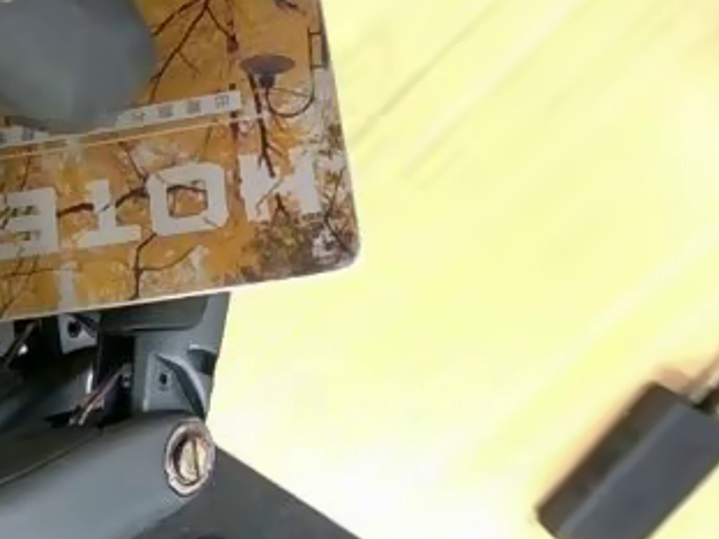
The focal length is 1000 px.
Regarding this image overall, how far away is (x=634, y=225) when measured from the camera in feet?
1.151

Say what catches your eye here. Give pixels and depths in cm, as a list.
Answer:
- card [223, 19]: 12.2 cm

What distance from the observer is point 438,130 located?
286 millimetres

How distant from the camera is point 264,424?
0.313 metres

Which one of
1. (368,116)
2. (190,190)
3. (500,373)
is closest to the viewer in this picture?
(190,190)

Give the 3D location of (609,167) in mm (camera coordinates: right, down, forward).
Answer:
(73, -31, 329)

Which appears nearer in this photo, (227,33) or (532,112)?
(227,33)

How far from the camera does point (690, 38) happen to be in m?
0.316

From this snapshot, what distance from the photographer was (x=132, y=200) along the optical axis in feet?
0.397

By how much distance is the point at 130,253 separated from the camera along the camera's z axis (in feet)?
0.397

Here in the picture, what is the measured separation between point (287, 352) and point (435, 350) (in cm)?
5.5

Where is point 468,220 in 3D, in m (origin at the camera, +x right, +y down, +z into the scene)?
(0.030, -0.015, 0.310)

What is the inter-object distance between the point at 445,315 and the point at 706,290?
11.4 cm

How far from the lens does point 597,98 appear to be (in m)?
0.310

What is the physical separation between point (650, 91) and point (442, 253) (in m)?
0.077

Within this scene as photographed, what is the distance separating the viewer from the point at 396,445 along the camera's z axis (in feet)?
1.146

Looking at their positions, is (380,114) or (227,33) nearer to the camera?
(227,33)

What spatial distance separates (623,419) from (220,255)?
31.0 centimetres
